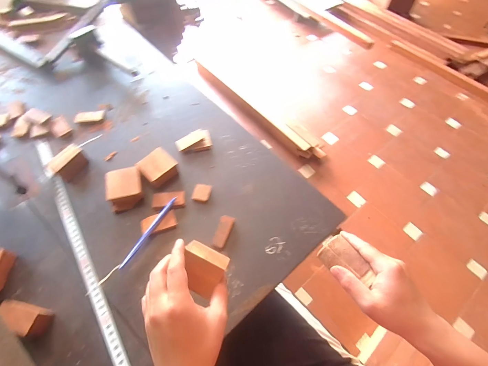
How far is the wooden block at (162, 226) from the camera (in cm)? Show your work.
Opposite edges: (140, 227), (176, 218)
True span ≈ 6.3 cm
Apparent span = √((176 − 140)² + (227 − 218)²) = 37 px
Focal length ≈ 250 px
Depth = focal length × true span / apparent span = 250 × 6.3 / 37 = 42.6 cm
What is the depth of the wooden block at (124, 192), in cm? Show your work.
Opposite edges: (124, 167), (124, 211)
True span ≈ 7.8 cm
Apparent span = 211 − 167 = 44 px
Depth = focal length × true span / apparent span = 250 × 7.8 / 44 = 44.3 cm
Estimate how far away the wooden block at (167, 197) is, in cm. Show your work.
Opposite edges: (152, 201), (185, 199)
True span ≈ 5.9 cm
Apparent span = √((185 − 152)² + (201 − 199)²) = 33 px
Depth = focal length × true span / apparent span = 250 × 5.9 / 33 = 44.7 cm
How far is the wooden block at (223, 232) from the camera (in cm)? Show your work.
Opposite edges: (229, 216), (216, 248)
True span ≈ 5.9 cm
Apparent span = √((229 − 216)² + (248 − 216)²) = 35 px
Depth = focal length × true span / apparent span = 250 × 5.9 / 35 = 42.1 cm
